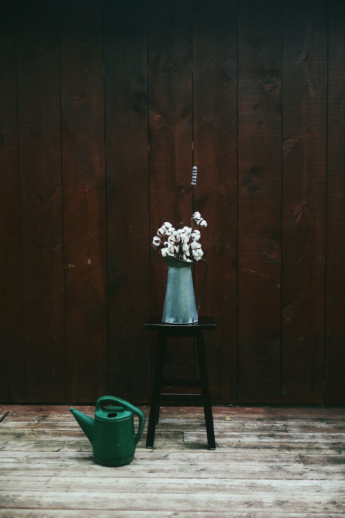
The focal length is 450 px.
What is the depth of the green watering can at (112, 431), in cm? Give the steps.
Endpoints: (73, 416), (144, 416)
Actual span: about 29.7 cm
Span in the image = 144 - 73 = 71 px
Distance from the camera = focal length * actual span / span in the image = 450 * 29.7 / 71 = 188.2 cm
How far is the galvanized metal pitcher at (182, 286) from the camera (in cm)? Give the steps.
Endpoints: (186, 261), (183, 325)
Actual span: about 28.9 cm
Span in the image = sqrt((186 - 183)^2 + (325 - 261)^2) = 64 px
Distance from the camera = focal length * actual span / span in the image = 450 * 28.9 / 64 = 203.2 cm
